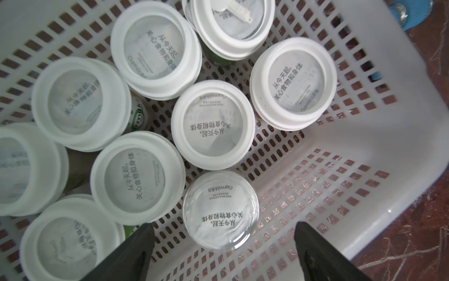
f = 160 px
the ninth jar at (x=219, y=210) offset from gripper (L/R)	0.004 m left.
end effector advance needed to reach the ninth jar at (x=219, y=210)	0.043 m.
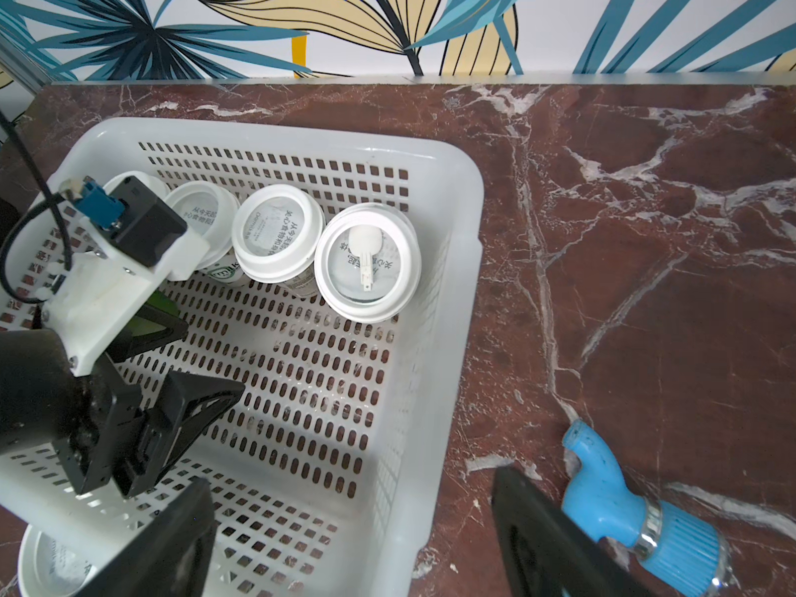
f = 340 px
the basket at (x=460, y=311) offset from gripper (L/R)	0.055 m right.
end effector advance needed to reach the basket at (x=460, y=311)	0.089 m.
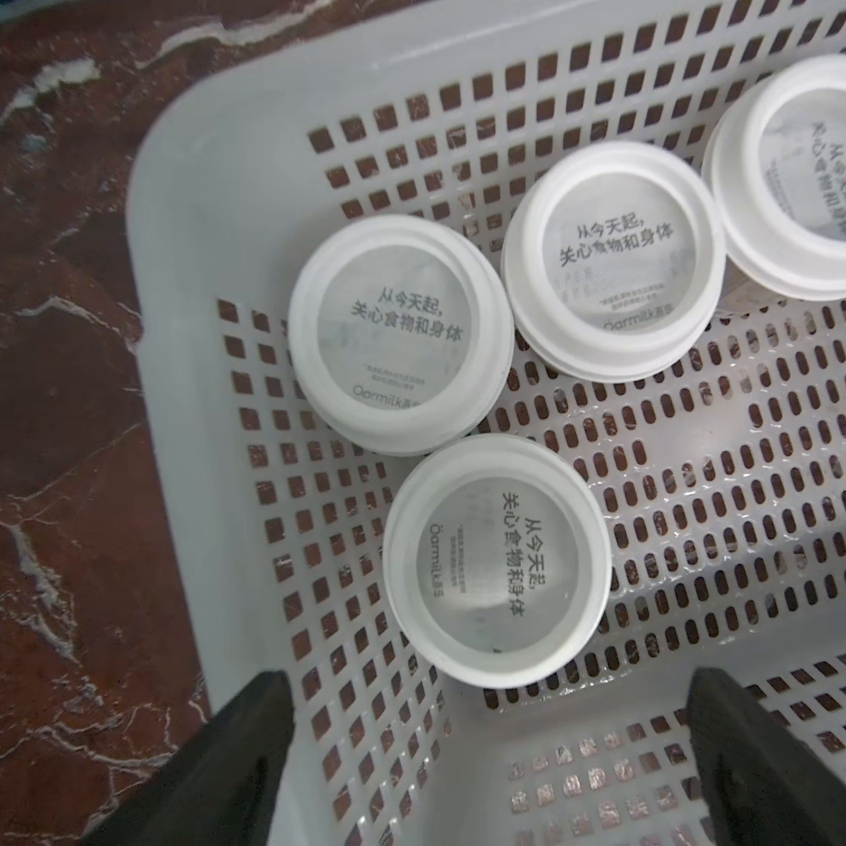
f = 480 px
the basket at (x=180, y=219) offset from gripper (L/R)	0.085 m left.
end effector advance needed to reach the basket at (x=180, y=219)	0.077 m.
